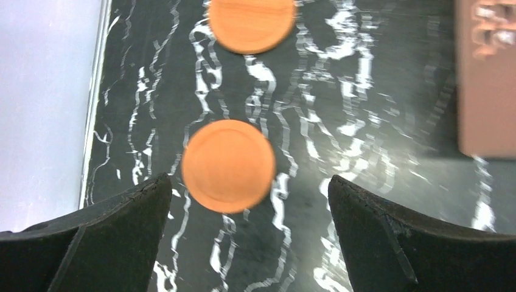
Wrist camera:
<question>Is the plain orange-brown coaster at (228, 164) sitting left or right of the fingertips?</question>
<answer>From what I can see, left.</answer>
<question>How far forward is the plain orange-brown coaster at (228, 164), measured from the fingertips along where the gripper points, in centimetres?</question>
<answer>Approx. 6.8 cm.</answer>
